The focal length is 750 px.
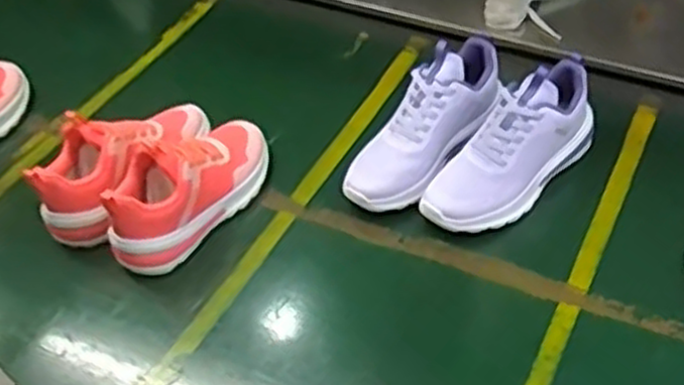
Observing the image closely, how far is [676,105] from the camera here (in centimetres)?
96.2

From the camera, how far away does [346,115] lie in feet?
3.560

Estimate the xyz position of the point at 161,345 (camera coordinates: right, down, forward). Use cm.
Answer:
(-18.3, 16.2, 81.6)

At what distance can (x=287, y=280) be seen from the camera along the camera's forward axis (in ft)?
2.793

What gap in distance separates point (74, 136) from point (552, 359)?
57.2 centimetres

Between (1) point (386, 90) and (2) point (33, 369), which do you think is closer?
(2) point (33, 369)

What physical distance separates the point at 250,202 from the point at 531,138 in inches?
13.43

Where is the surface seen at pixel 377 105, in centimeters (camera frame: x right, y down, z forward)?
(5.4, -11.5, 104.6)

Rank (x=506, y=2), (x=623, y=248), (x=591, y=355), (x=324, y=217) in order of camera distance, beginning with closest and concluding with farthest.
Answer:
(x=591, y=355)
(x=623, y=248)
(x=324, y=217)
(x=506, y=2)

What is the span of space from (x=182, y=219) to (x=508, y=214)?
365 millimetres

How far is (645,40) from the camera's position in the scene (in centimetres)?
104.8

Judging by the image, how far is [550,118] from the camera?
0.850 metres

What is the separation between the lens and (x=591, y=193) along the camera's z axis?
2.930ft

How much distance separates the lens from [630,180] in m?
0.887

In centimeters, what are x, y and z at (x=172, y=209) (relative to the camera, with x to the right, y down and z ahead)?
(-17.8, 2.1, 86.3)

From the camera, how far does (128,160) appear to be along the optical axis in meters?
0.905

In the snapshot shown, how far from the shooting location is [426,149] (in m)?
0.885

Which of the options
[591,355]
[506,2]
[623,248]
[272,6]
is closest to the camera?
[591,355]

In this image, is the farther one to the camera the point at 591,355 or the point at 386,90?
the point at 386,90

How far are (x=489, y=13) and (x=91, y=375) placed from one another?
0.692 meters

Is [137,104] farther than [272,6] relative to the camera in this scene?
No

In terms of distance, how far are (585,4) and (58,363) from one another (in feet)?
2.803

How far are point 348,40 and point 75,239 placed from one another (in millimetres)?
483
